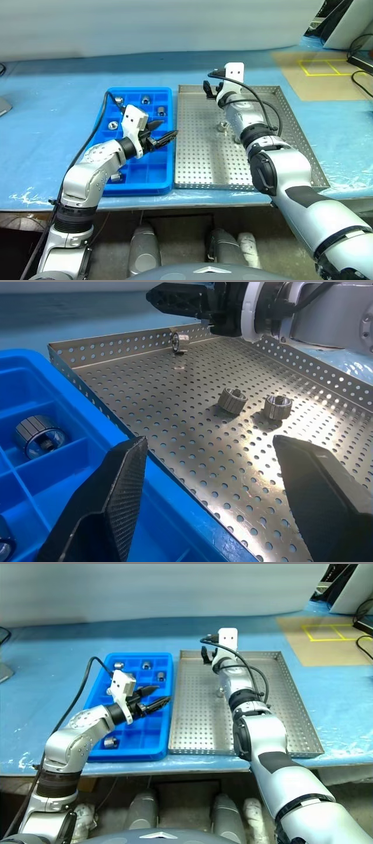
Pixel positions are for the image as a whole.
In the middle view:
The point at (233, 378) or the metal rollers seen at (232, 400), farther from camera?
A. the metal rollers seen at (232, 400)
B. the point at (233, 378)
B
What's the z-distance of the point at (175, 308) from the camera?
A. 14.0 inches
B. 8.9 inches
B
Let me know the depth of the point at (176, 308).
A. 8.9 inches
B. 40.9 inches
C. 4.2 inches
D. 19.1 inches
A
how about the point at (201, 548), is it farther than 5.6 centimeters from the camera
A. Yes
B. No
A
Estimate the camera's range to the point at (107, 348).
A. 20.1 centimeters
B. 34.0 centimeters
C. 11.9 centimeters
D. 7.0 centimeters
B
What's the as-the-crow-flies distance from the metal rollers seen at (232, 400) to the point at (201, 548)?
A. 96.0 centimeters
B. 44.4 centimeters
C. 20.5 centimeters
C
